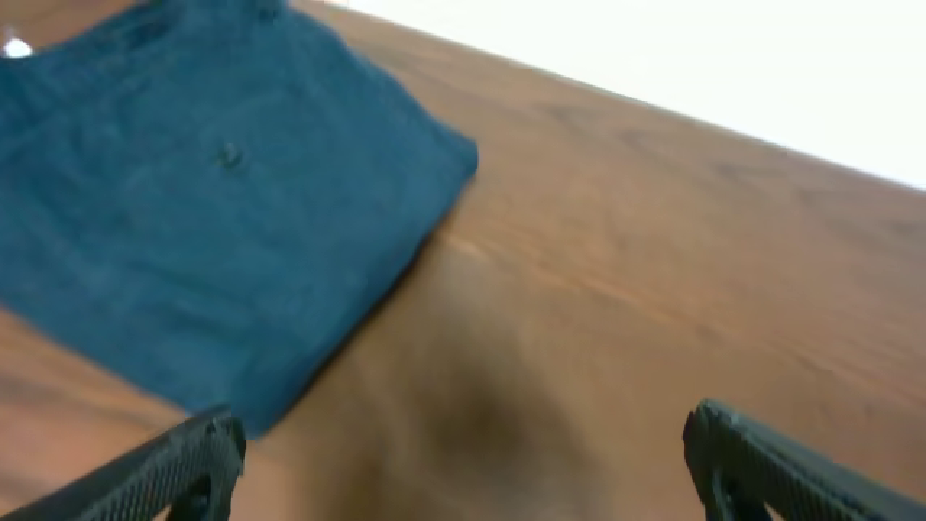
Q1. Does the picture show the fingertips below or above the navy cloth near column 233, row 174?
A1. Below

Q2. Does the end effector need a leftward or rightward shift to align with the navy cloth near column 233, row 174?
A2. Left

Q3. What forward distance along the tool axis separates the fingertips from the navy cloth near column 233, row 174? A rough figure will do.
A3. 19 cm

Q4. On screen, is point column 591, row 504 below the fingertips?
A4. Yes

